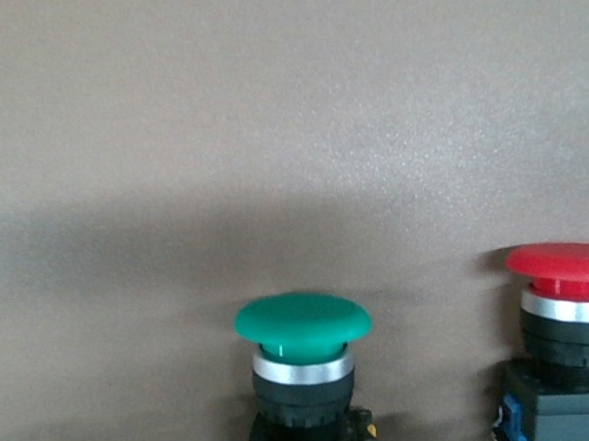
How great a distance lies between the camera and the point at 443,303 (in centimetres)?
16.6

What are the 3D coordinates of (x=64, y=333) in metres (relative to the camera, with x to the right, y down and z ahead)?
(-0.073, 0.036, 0.171)

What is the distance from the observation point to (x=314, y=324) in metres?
0.142

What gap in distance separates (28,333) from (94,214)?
0.145ft

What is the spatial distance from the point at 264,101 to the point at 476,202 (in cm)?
7.2

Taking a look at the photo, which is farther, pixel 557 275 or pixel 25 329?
pixel 25 329

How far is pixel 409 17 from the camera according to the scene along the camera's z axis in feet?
0.535

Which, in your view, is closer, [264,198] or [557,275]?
[557,275]

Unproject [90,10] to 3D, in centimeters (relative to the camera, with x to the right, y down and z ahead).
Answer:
(-6.0, -6.2, 16.7)

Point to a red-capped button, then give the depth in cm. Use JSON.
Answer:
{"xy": [577, 342], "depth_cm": 13.8}

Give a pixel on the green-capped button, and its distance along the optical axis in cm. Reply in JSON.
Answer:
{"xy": [300, 342], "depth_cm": 13.8}

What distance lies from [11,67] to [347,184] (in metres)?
0.107

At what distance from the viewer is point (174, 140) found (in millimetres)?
167

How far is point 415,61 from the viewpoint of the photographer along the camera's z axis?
164 millimetres

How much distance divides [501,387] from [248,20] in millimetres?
138

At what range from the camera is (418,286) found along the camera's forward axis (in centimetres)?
16.6

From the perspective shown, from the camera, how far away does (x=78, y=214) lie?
0.169m

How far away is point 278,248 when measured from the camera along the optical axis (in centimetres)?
16.7
